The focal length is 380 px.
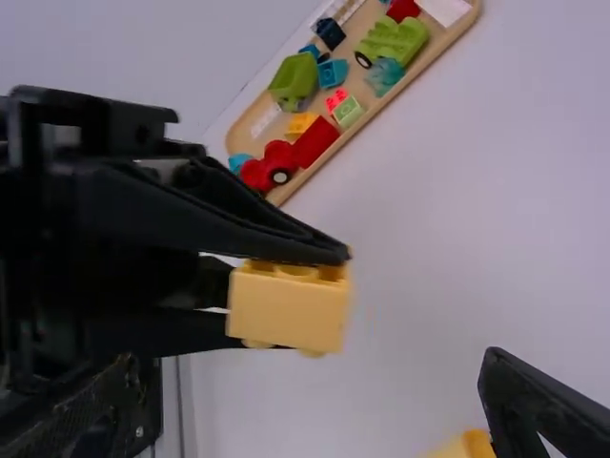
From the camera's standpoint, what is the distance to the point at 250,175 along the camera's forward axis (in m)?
0.51

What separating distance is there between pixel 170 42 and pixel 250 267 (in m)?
0.70

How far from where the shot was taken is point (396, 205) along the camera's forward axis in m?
0.37

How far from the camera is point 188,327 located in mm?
120

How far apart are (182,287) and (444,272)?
22.7 centimetres

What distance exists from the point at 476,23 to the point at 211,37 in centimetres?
47.2

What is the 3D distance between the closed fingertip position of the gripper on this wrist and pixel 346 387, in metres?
0.24

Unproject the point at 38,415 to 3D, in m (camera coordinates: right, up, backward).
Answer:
(-0.046, -0.031, -0.063)

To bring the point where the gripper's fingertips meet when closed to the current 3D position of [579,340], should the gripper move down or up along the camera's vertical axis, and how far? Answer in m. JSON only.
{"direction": "down", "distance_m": 0.031}

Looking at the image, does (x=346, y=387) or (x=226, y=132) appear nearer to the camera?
(x=346, y=387)

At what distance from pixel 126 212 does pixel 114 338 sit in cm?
4.2

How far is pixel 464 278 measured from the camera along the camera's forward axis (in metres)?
0.29

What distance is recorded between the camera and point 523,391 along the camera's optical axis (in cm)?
7.5

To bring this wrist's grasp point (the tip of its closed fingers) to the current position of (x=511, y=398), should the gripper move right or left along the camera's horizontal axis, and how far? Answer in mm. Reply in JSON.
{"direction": "right", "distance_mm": 44}

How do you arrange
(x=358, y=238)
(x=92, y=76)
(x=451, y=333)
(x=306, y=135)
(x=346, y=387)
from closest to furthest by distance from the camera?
(x=451, y=333) → (x=346, y=387) → (x=358, y=238) → (x=306, y=135) → (x=92, y=76)

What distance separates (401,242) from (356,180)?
0.350 feet

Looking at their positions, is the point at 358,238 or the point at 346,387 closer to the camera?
the point at 346,387

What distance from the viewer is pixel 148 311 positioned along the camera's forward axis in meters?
0.12

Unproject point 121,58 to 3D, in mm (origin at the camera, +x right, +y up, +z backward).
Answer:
(-337, 319, -676)

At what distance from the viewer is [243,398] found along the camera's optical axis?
1.273 feet

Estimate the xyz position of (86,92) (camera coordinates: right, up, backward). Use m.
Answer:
(-0.416, 0.267, -0.700)

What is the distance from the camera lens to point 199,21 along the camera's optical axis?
0.66 metres

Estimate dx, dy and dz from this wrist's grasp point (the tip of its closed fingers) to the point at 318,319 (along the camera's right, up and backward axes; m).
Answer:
(0.003, 0.011, -0.009)

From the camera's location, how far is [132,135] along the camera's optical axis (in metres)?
0.14

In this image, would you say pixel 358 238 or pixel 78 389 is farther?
pixel 358 238

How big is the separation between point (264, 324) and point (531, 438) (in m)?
0.07

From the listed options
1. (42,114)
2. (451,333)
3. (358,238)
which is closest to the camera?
(42,114)
